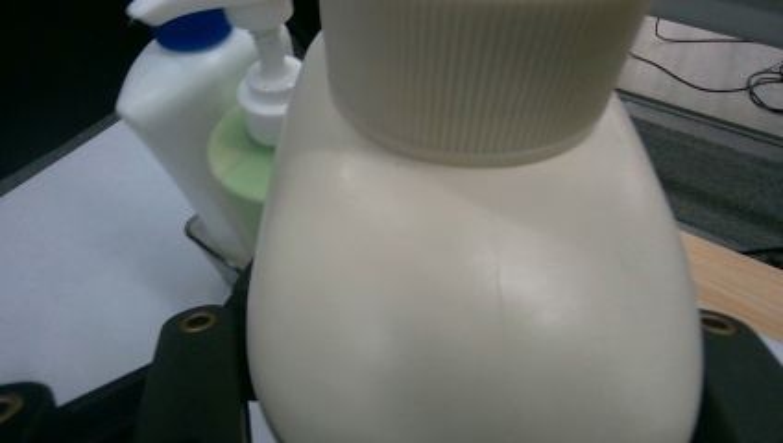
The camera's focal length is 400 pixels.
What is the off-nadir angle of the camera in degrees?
36

